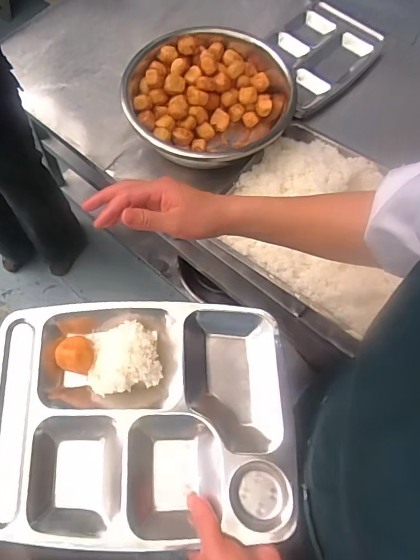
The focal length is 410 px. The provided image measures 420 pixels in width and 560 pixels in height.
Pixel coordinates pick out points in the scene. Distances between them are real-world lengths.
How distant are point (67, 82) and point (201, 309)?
85.5 centimetres

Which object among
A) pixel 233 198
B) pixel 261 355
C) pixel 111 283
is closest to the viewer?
pixel 233 198

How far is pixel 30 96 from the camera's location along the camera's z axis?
99.3 cm

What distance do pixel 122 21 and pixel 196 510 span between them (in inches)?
47.36

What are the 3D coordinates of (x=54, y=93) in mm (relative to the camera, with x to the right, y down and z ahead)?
(-416, -499, 1012)

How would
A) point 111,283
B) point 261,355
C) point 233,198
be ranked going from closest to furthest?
1. point 233,198
2. point 261,355
3. point 111,283

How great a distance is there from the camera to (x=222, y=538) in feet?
1.459

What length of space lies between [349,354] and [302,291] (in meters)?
0.146

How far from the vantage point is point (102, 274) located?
5.046 ft

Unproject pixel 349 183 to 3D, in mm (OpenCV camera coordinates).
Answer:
(288, -211, 905)

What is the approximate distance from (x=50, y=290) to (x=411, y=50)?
1347mm

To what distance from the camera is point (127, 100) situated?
3.035 ft

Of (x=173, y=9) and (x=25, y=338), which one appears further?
(x=173, y=9)

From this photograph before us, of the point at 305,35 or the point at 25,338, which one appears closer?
the point at 25,338

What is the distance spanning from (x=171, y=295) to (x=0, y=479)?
1106 millimetres

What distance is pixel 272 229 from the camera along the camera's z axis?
46.4 centimetres

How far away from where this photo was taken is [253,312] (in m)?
0.515

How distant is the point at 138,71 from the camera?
94.6 cm

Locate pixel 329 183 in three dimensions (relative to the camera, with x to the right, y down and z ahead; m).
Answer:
(0.242, -0.209, 0.890)

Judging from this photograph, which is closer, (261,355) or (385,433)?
(385,433)

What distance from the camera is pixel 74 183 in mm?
1619

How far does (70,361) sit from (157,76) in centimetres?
73.9

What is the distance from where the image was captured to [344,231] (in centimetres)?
47.0
